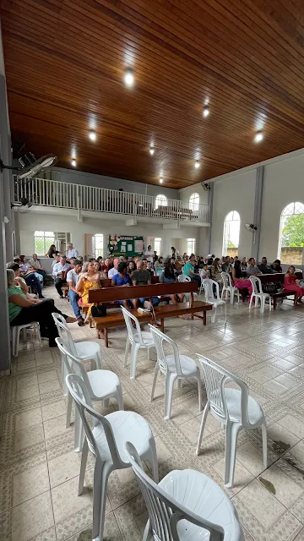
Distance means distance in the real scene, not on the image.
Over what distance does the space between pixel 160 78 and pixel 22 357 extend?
5.42 m

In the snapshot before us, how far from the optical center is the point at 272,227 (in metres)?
8.99

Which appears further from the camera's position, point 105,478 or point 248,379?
point 248,379

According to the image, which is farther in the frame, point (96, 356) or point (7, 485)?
point (96, 356)

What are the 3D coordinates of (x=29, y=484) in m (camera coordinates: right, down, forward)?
(-0.77, 1.34, 1.45)

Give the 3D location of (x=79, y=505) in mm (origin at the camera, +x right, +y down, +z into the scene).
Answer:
(-414, 1343, 1333)

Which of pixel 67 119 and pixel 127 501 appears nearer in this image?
pixel 127 501

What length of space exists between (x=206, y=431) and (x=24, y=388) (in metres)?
1.87

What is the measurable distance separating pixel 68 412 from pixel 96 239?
9544 millimetres

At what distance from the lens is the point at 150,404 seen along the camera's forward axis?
2.20 m

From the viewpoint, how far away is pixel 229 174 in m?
10.5

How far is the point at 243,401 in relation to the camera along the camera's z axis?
140cm

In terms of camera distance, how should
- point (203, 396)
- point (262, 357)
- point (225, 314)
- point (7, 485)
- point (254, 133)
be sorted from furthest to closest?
point (254, 133) → point (225, 314) → point (262, 357) → point (203, 396) → point (7, 485)

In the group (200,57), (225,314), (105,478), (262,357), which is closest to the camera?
(105,478)

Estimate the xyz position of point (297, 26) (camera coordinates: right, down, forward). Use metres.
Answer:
(2.16, -3.61, 3.45)

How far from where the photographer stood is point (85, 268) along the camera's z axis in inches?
180

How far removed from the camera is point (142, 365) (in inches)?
115

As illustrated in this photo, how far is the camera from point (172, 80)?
456 centimetres

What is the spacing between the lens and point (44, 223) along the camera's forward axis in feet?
31.0

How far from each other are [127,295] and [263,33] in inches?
179

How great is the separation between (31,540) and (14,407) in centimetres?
119

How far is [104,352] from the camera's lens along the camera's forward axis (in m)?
3.30

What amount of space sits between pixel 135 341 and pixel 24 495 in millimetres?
1523
